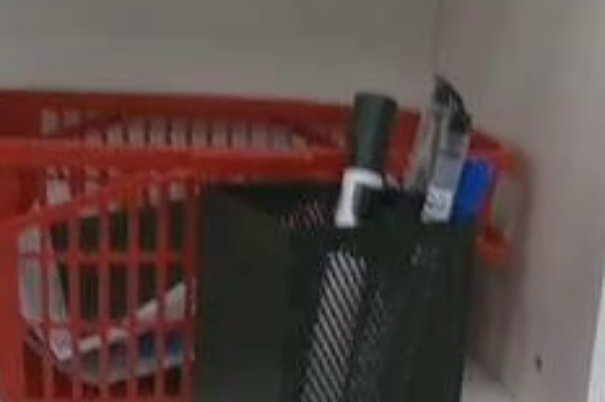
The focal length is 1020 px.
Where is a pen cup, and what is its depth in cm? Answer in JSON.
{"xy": [328, 354], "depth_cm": 31.9}
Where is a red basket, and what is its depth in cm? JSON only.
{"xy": [68, 190], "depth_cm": 37.9}
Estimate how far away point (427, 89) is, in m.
0.59
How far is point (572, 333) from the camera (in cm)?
41.5
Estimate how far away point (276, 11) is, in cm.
55.4
